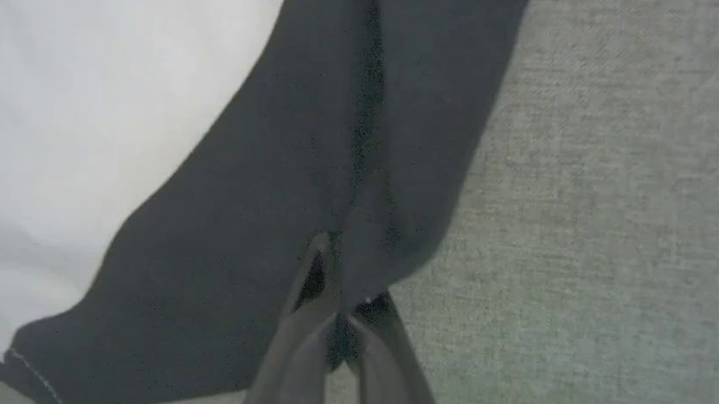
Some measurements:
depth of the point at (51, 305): 14.0 cm
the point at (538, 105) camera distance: 10.5 cm
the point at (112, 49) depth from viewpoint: 12.1 cm
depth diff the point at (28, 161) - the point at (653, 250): 2.4 cm
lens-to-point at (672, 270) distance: 10.5 cm
